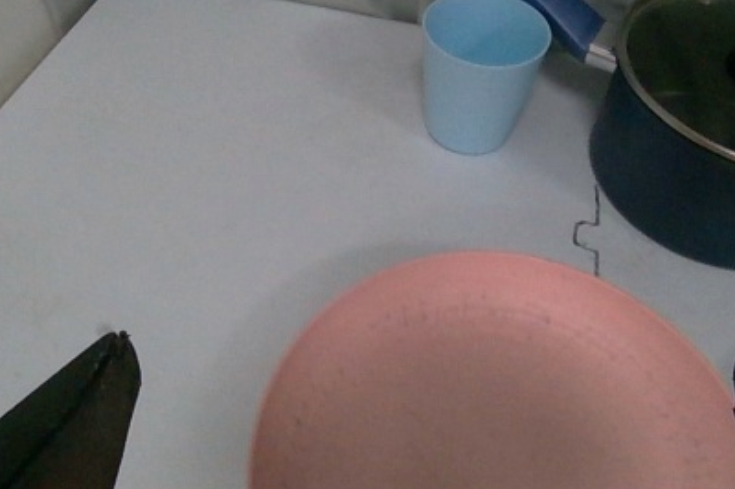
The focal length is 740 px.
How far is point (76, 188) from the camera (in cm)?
46.0
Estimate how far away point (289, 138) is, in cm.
49.2
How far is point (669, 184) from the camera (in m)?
0.406
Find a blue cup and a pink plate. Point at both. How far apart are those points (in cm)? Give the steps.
Blue cup: at (487, 41), depth ≈ 47.4 cm
Pink plate: at (491, 436), depth ≈ 35.2 cm
Offset in the image plane ≈ 21.5 cm
Depth offset = 47.4 - 35.2 = 12.2 cm
Distance = √(offset in the image plane² + depth offset²) = √(21.5² + 12.2²) = 24.7 cm
